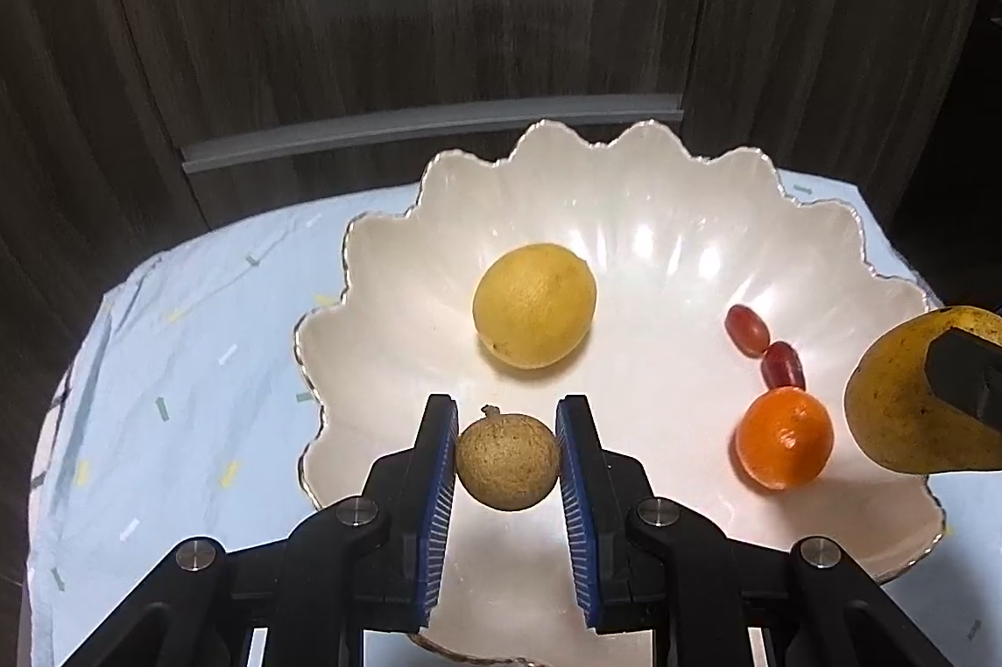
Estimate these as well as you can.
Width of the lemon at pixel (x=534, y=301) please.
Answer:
0.053 metres.
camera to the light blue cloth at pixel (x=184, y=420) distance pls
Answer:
0.241 metres.
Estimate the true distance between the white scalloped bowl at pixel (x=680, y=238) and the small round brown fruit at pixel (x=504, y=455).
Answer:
0.223 metres.
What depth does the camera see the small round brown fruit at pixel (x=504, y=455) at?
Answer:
0.105 metres.
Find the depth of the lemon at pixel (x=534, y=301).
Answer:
0.229 metres.
